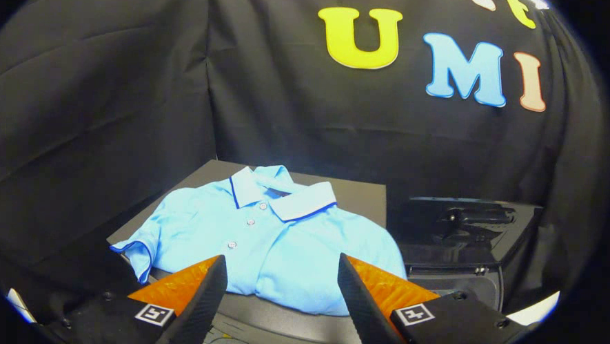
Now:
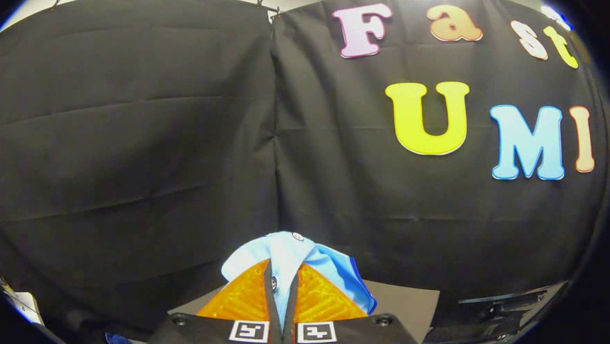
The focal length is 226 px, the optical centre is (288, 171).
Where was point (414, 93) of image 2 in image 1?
[347, 16]
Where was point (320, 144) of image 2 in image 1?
[250, 62]
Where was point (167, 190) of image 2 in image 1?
[103, 122]
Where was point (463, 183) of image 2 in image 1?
[397, 97]
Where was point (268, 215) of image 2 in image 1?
[204, 132]
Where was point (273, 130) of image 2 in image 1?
[205, 52]
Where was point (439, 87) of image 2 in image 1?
[372, 12]
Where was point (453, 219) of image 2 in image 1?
[389, 131]
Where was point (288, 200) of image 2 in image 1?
[222, 116]
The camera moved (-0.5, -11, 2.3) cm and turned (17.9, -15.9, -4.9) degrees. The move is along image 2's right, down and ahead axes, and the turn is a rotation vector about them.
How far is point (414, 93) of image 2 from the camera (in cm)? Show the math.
In image 1: (347, 16)
Lens distortion: too large to triangulate
Depth by eye: about 72.5 cm
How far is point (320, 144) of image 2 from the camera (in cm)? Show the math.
In image 1: (250, 62)
Lens distortion: too large to triangulate
Depth by eye: about 93.9 cm
